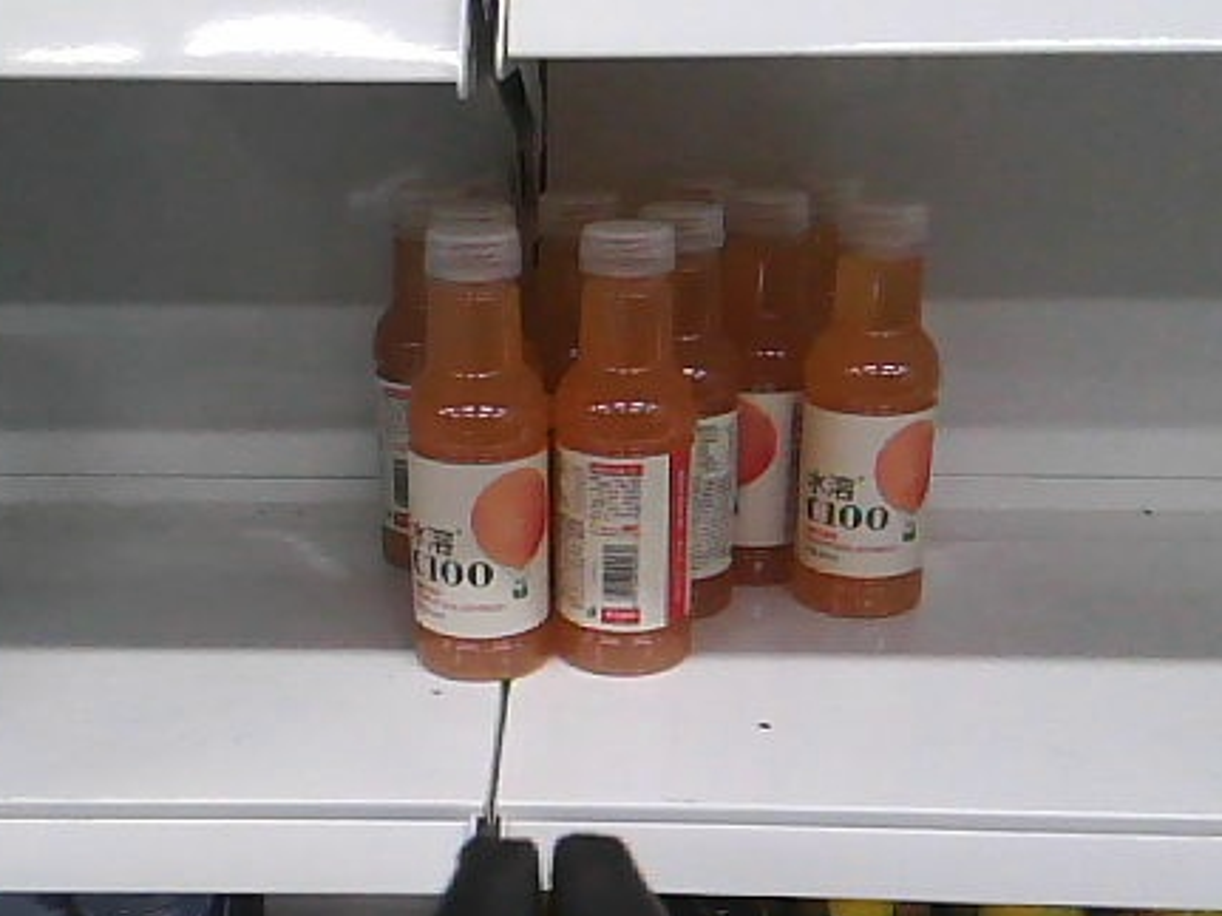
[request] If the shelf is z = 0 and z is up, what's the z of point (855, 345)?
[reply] Its height is 13.3cm.
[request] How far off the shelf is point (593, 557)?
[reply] Its height is 5.8cm.
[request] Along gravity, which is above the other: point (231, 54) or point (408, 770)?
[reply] It's point (231, 54).
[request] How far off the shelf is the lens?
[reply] It's 30.1cm up.
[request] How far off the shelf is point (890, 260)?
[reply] It's 17.2cm up.
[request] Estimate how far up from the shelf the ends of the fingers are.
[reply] I'd estimate 22.4cm.
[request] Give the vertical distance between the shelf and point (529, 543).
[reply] It's 6.4cm up.
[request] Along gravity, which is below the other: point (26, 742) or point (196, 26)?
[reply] Point (26, 742) is lower.
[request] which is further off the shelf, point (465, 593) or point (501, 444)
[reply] It's point (501, 444).
